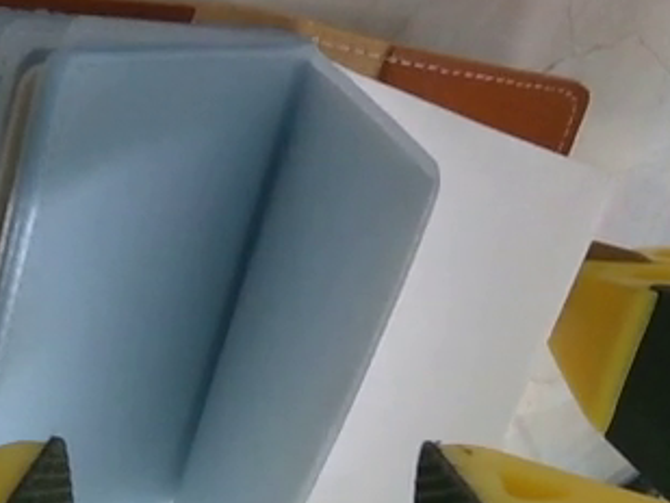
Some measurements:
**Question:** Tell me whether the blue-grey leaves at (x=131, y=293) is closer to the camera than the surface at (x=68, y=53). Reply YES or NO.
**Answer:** NO

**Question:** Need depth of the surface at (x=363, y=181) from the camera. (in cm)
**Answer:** 12.0 centimetres

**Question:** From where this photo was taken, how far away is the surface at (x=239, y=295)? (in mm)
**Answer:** 146 millimetres

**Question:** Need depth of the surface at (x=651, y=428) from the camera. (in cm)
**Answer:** 19.0 centimetres

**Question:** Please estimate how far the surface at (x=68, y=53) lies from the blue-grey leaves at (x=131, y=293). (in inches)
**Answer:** 1.6 inches

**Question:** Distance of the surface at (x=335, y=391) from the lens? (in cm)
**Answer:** 12.3 centimetres

